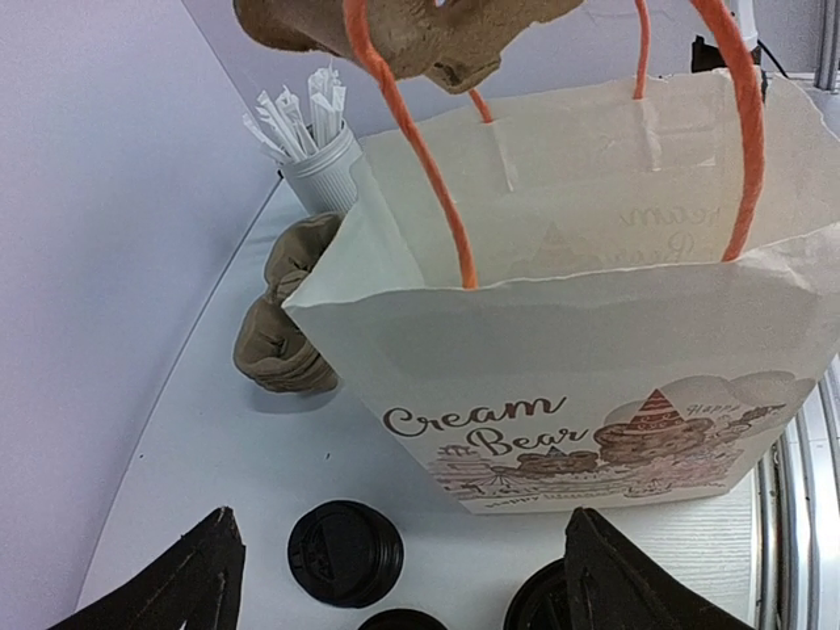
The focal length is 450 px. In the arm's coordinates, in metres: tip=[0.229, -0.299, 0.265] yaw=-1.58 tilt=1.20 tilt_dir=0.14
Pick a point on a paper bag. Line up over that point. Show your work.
Paper bag: at (617, 368)
Going straight down, the gripper lands at: (517, 590)
Error right in the picture ~ 0.062 m
Error up in the picture ~ 0.058 m
Picture right, in the arm's axes = (cos(yaw), sin(yaw)) = (cos(-1.58), sin(-1.58)) = (-0.009, -1.000)
Picture up, in the arm's axes = (-sin(yaw), cos(yaw)) = (1.000, -0.009)
Move = error right * picture right + error up * picture up = 0.062 * (-0.009, -1.000) + 0.058 * (1.000, -0.009) = (0.057, -0.063) m
Goal = tip + move = (0.229, -0.299) + (0.057, -0.063) = (0.286, -0.362) m
Length of the move = sqrt(0.057**2 + (-0.063)**2) = 0.085 m
Lined up before the move (within 0.02 m)? 0.085 >= 0.02, so no
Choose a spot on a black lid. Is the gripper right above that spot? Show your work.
Black lid: at (345, 547)
Going straight down, the gripper lands at: (517, 590)
Error right in the picture ~ -0.137 m
Error up in the picture ~ 0.047 m
Picture right, in the arm's axes = (cos(yaw), sin(yaw)) = (cos(-1.58), sin(-1.58)) = (-0.009, -1.000)
Picture up, in the arm's axes = (-sin(yaw), cos(yaw)) = (1.000, -0.009)
Move = error right * picture right + error up * picture up = -0.137 * (-0.009, -1.000) + 0.047 * (1.000, -0.009) = (0.048, 0.137) m
Goal = tip + move = (0.229, -0.299) + (0.048, 0.137) = (0.277, -0.162) m
Length of the move = sqrt(0.048**2 + 0.137**2) = 0.145 m
Lined up (within 0.02 m)? 0.145 >= 0.02, so no
